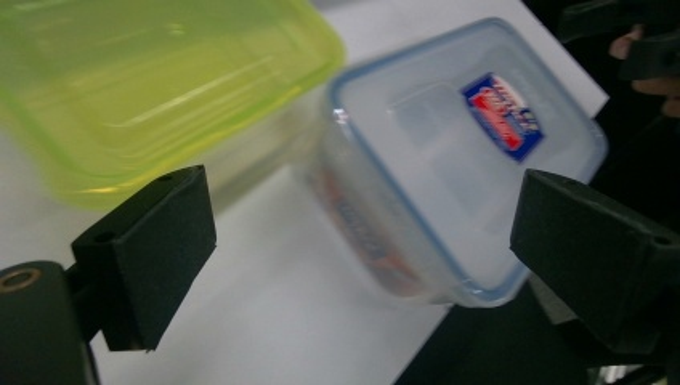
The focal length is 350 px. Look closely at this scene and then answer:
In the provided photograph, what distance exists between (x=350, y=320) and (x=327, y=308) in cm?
1.4

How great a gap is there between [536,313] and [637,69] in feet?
0.558

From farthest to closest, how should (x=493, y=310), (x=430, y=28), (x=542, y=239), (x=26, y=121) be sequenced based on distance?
1. (x=430, y=28)
2. (x=493, y=310)
3. (x=26, y=121)
4. (x=542, y=239)

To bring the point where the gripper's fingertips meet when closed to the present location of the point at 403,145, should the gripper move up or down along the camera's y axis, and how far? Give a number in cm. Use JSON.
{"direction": "up", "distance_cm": 2.7}

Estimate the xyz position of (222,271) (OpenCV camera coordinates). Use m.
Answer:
(-0.056, 0.039, 0.167)

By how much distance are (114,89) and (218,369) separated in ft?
0.489

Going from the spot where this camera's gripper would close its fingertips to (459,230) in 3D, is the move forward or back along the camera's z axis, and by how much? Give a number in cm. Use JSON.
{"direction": "forward", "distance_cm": 3.5}

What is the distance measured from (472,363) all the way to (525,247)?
0.149m

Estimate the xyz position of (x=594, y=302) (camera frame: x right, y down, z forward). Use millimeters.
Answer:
(52, 23, 70)

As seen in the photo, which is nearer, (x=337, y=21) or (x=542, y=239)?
(x=542, y=239)

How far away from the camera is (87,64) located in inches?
7.05

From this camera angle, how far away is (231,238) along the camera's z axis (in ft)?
0.575

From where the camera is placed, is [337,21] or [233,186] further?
[337,21]

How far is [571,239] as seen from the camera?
7.6 cm

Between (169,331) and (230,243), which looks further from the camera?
(230,243)

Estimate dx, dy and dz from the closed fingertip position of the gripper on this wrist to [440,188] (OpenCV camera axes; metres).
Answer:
(0.034, -0.008, 0.039)

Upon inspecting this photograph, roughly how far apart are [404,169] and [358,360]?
101 mm

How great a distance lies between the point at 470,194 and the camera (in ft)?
0.517

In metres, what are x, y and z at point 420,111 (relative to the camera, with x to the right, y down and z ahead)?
(0.040, -0.039, 0.167)

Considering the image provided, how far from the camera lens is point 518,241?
0.299ft

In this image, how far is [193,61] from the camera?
0.677ft

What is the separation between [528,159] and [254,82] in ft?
0.551

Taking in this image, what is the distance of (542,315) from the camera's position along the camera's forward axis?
0.808ft

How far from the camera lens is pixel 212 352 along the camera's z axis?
0.495ft

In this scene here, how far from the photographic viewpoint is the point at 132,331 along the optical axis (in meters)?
0.064

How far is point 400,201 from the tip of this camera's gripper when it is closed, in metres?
0.034

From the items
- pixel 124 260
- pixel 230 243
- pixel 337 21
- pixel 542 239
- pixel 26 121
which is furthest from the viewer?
pixel 337 21
